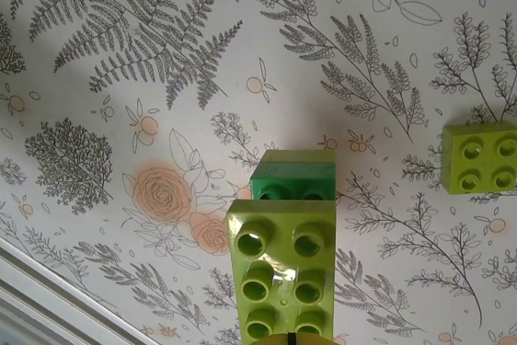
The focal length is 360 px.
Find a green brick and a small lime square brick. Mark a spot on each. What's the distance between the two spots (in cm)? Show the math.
Green brick: pixel (293, 176), depth ≈ 13.2 cm
Small lime square brick: pixel (482, 155), depth ≈ 17.3 cm
Offset in the image plane ≈ 9.3 cm
Depth offset = 17.3 − 13.2 = 4.1 cm
Total distance = √(offset in the image plane² + depth offset²) = √(9.3² + 4.1²) = 10.2 cm
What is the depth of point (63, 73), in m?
0.200
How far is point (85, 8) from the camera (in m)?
0.184
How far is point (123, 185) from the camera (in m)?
0.227
